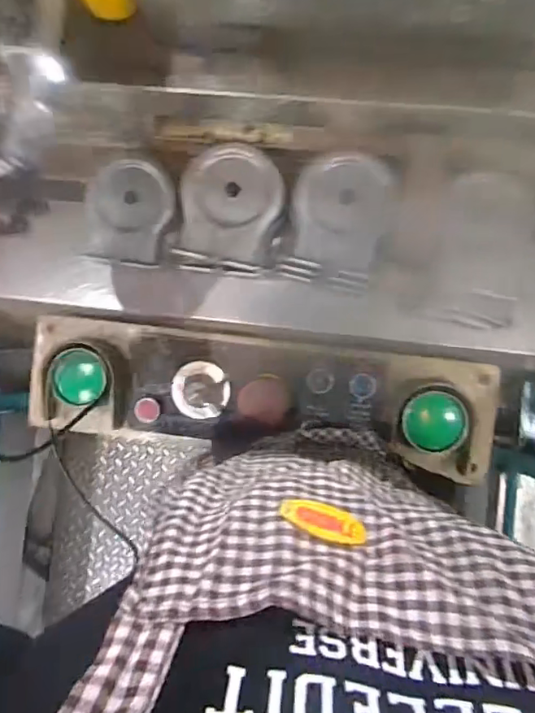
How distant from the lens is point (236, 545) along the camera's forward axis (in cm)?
26.8

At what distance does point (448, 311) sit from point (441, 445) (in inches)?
5.85

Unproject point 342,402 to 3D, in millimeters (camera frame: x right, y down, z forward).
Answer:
(88, 53, 633)

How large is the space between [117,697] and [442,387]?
49.6cm

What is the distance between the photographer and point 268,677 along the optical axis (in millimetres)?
214

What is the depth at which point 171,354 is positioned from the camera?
67.6 centimetres

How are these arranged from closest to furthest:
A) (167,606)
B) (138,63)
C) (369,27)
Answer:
(167,606) < (369,27) < (138,63)

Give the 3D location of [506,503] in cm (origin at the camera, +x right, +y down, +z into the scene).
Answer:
(43.4, 26.7, 98.7)

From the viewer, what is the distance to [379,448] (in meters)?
0.523

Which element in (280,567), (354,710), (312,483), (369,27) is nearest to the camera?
(354,710)

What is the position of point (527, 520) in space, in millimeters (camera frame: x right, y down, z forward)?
(464, 293, 971)

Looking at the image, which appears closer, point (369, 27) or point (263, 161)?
point (369, 27)

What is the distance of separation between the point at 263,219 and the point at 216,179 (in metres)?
0.060

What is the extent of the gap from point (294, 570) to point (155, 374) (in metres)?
0.461

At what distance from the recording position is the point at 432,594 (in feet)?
0.829

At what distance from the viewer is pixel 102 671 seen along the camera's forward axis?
202 millimetres

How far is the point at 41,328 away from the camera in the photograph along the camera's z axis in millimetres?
677

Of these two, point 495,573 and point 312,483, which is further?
point 312,483

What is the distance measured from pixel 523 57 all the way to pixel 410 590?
1.390 ft

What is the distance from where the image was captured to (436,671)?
0.763ft

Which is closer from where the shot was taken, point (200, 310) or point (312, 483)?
point (312, 483)

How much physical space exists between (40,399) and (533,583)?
0.573 meters

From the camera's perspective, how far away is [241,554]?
0.263m
